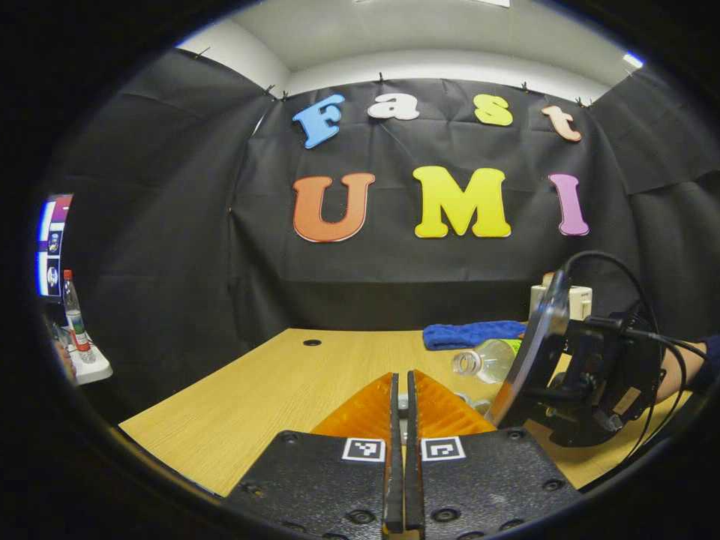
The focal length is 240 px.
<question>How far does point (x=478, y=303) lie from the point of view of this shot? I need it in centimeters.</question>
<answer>68.3 cm</answer>
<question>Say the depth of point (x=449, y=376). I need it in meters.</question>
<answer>0.386 m</answer>
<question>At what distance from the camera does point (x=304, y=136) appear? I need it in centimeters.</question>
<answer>86.6 cm</answer>
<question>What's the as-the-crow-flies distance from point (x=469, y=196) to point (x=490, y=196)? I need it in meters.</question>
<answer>0.078 m</answer>
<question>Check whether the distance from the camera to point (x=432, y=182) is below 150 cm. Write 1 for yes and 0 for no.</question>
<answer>1</answer>
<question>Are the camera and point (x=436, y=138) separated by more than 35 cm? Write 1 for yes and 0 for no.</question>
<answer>1</answer>
